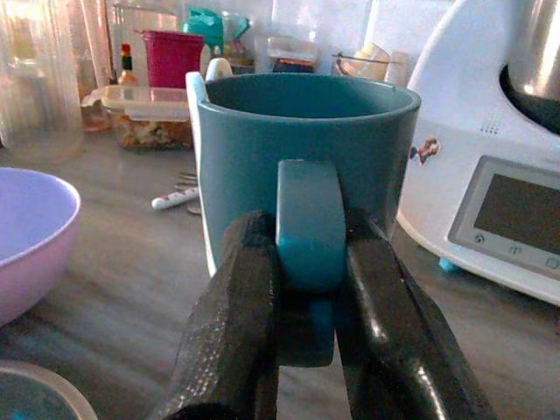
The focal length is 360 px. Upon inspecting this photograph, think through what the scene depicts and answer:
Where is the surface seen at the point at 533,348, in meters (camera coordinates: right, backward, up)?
(0.165, -0.230, -0.094)

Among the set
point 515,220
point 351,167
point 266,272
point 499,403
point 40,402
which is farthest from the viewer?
point 515,220

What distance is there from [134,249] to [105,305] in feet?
0.230

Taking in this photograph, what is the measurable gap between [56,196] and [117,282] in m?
0.071

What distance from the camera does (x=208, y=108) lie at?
10.4cm

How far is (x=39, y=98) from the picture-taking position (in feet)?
1.364

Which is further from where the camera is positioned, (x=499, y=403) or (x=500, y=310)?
(x=500, y=310)

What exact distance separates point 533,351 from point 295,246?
0.241m

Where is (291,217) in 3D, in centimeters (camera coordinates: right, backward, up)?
(0.2, -7.5, -0.3)

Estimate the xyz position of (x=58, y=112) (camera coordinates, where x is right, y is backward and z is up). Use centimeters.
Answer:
(-27.2, -43.3, 11.3)

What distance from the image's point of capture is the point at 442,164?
0.296 metres

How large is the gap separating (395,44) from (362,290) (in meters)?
0.593

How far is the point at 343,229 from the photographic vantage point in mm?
75

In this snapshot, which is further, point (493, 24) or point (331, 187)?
point (493, 24)

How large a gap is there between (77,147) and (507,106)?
0.490 metres

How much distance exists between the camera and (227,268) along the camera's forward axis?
68 mm

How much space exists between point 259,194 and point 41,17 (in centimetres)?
45.8

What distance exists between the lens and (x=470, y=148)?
0.960ft

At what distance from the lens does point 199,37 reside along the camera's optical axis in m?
0.620

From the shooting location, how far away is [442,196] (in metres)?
0.286

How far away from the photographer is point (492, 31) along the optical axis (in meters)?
0.312

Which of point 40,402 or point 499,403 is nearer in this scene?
point 40,402

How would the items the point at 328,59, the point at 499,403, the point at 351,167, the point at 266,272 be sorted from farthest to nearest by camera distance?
the point at 328,59
the point at 499,403
the point at 351,167
the point at 266,272
